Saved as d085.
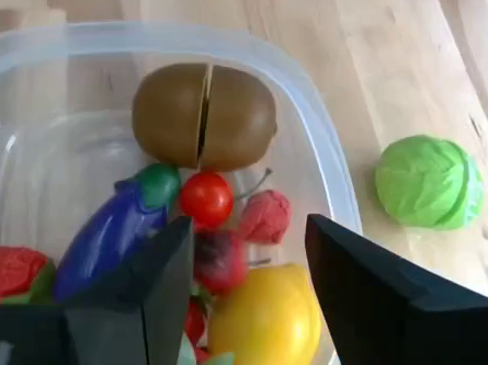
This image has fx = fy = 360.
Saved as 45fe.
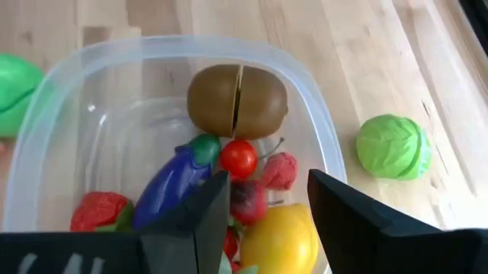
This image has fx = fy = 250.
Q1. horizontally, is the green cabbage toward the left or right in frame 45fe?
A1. right

